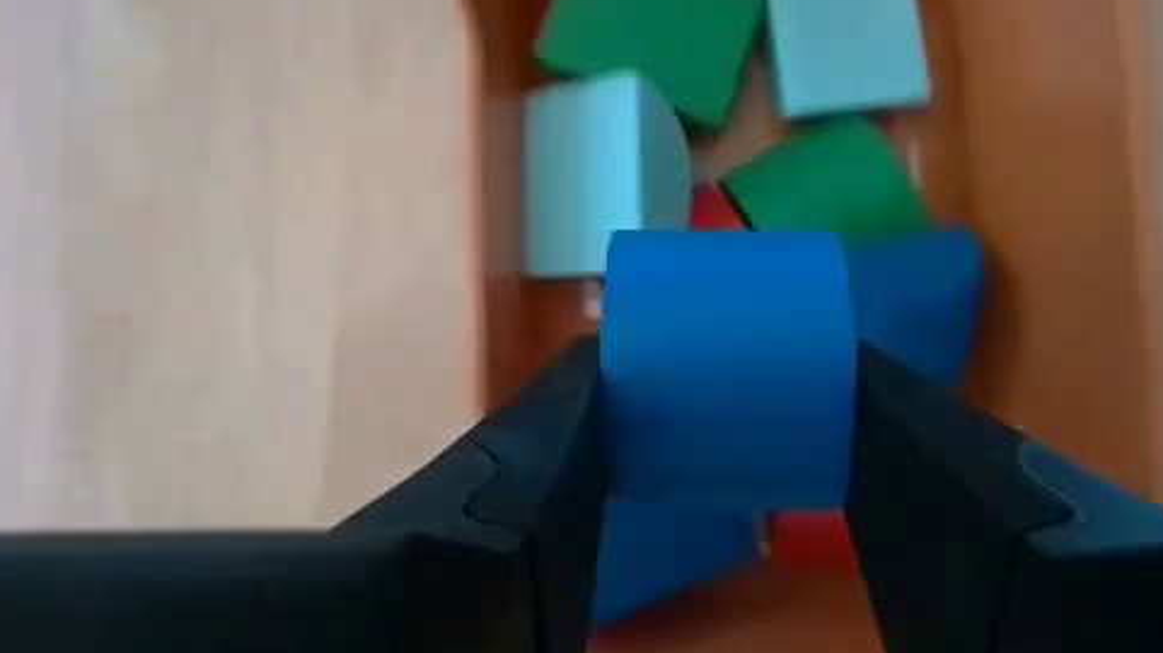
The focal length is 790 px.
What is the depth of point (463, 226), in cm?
17.4
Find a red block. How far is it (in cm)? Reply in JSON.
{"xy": [719, 209], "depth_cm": 15.4}
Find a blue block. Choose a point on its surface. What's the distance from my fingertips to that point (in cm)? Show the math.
Where the fingertips would meet: pixel (714, 387), depth ~ 11.0 cm
Blue block: pixel (847, 47), depth ~ 15.1 cm
Ahead = object depth - fingertip depth = 15.1 - 11.0 = 4.1 cm
Right of the fingertips ~ 3.0 cm
Down from the fingertips ~ -5.8 cm
Distance = sqrt(ahead**2 + right**2 + down**2) = sqrt(4.1**2 + 3.0**2 + (-5.8)**2) = 7.7 cm
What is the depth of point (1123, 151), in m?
0.112
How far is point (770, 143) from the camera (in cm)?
17.0
